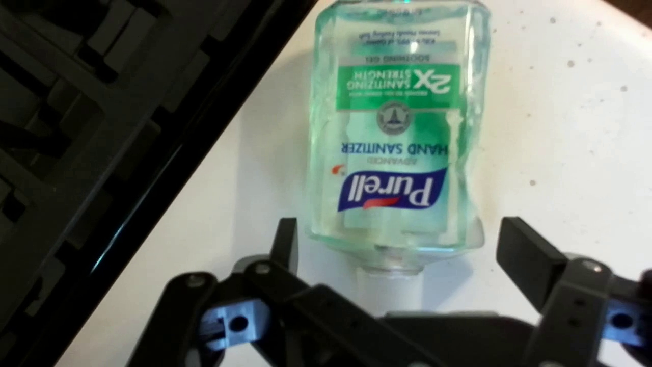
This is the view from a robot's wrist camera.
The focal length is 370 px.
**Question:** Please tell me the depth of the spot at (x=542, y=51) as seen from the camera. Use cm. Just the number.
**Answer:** 17.8

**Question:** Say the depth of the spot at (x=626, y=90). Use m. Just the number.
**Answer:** 0.172

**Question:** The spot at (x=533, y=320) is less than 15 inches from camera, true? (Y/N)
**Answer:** Y.

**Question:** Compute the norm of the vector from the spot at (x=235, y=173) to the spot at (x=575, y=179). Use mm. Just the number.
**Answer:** 163

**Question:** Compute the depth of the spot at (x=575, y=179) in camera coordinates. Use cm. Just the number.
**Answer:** 17.3

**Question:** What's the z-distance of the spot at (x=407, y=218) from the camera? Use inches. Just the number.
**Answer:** 5.8

